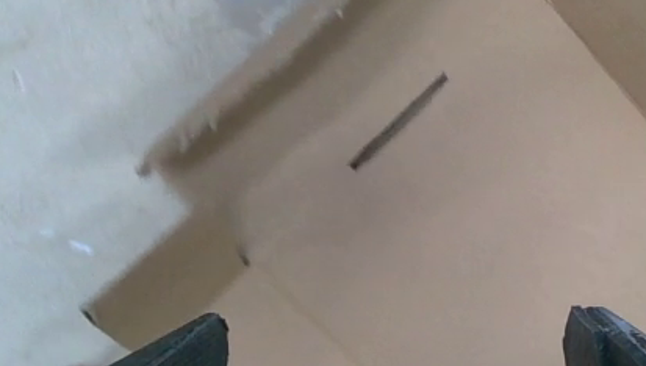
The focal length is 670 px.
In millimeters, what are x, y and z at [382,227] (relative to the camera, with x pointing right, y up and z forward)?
(28, -21, 310)

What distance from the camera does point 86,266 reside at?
29.4 centimetres

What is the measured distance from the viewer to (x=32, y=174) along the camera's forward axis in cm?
29.7

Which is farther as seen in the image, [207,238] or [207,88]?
[207,88]

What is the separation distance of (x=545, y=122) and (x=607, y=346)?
0.673 feet

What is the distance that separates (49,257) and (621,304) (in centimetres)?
25.8

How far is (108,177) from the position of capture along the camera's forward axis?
30.2 centimetres

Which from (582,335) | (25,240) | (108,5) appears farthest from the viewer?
(108,5)

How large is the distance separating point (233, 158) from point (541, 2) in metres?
0.159

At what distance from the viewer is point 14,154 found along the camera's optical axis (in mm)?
297

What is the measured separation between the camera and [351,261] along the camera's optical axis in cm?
30.9

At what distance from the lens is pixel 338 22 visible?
30.7cm

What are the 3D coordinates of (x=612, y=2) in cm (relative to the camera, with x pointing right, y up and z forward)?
(12.8, 8.1, 28.3)

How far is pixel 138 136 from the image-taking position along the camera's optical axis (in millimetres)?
309

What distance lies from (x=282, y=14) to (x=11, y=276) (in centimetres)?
16.3

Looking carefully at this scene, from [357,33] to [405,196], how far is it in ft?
0.252

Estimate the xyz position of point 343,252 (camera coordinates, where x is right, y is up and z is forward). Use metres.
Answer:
(0.010, -0.032, 0.309)

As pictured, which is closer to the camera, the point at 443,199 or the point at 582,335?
the point at 582,335

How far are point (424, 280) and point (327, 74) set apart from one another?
10.5cm

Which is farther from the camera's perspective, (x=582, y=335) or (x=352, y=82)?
(x=352, y=82)

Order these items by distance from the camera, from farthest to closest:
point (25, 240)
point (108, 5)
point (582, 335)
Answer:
point (108, 5)
point (25, 240)
point (582, 335)

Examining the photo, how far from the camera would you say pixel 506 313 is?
1.027 ft

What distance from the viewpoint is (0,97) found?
30.1 centimetres
